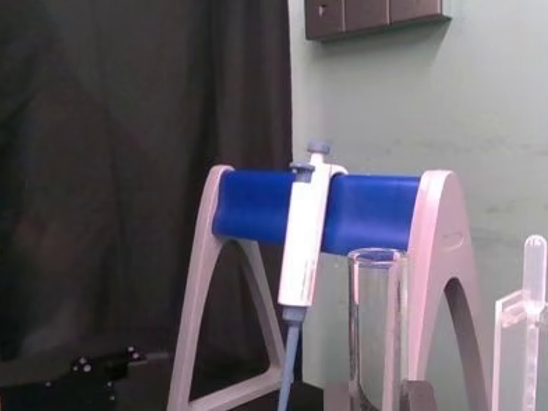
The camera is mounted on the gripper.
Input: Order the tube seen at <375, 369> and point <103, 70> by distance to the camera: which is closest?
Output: the tube seen at <375, 369>
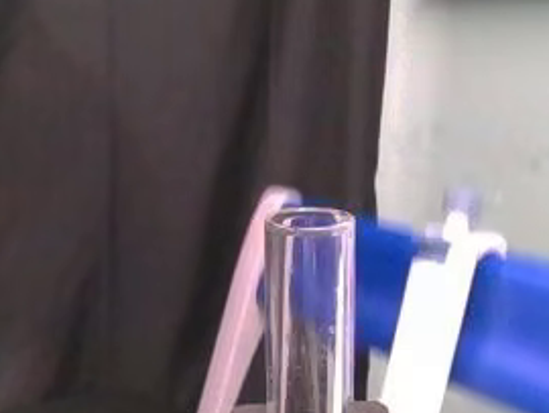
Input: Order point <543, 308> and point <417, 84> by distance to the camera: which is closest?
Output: point <543, 308>
